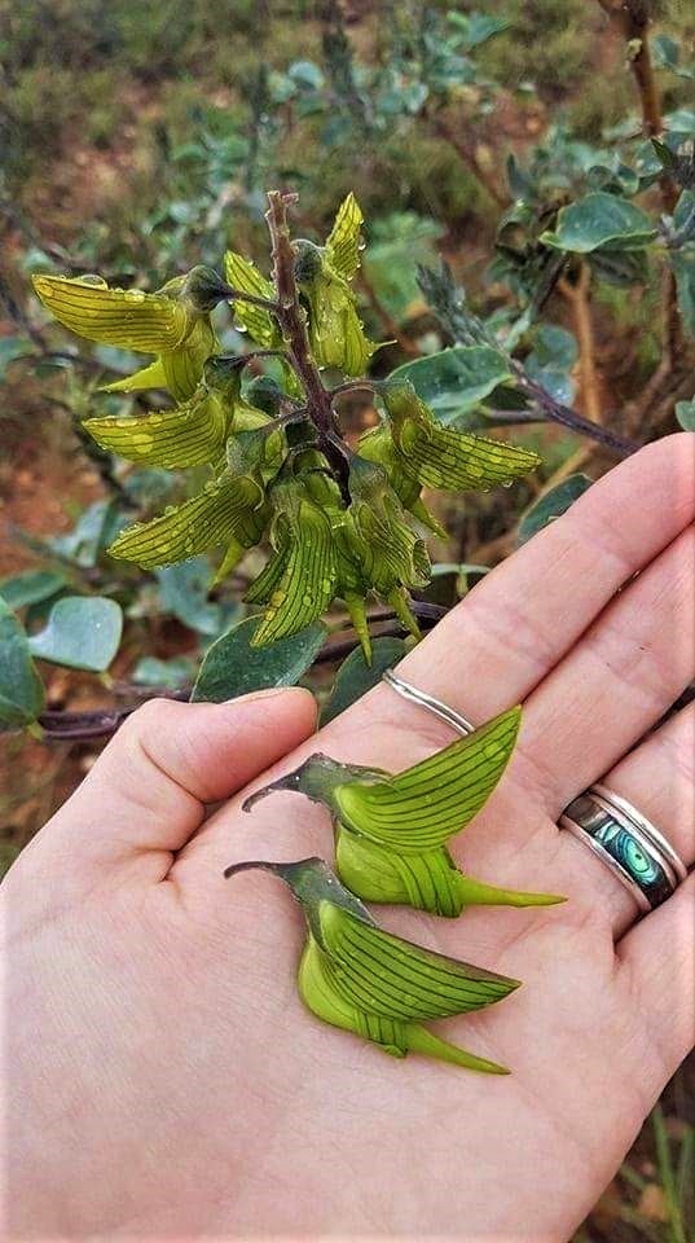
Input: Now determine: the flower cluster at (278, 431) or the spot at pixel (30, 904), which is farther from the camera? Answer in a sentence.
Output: Given the flower cluster at (278, 431) and the spot at pixel (30, 904), the farther one from the lens is the spot at pixel (30, 904).
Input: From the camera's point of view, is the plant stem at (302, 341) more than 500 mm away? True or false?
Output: False.
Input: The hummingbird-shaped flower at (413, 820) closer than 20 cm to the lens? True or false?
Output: False.
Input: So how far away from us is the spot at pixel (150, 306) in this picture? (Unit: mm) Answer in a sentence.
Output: The spot at pixel (150, 306) lies at roughly 278 mm from the camera.
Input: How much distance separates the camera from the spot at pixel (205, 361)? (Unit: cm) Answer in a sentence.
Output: The distance between the lens and the spot at pixel (205, 361) is 29.2 cm.
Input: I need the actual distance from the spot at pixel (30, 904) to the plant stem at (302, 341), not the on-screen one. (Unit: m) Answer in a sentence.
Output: The distance of the spot at pixel (30, 904) from the plant stem at (302, 341) is about 0.127 m.
